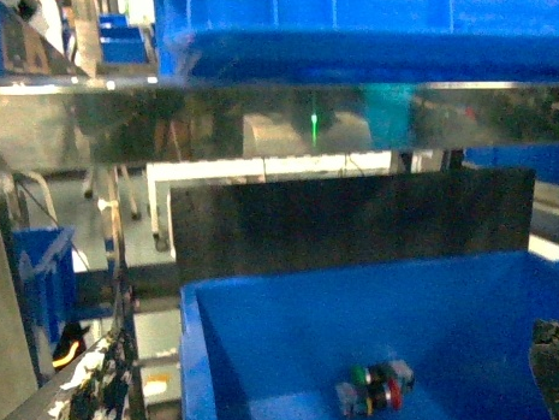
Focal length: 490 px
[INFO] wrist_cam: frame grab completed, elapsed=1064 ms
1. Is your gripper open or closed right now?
My gripper looks open, with its fingers wide apart at the left and right edges of the view.
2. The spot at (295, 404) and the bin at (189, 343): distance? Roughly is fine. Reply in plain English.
They're about 0.22 metres apart.
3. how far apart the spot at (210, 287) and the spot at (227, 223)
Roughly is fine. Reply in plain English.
Around 0.07 metres.
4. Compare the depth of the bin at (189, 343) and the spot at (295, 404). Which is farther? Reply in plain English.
I'd go with the spot at (295, 404).
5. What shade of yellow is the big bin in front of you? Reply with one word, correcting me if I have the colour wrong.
Blue
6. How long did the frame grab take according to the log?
The log says the frame grab took 1064 ms.
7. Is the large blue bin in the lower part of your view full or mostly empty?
It is mostly empty, with just a few small items at the bottom.
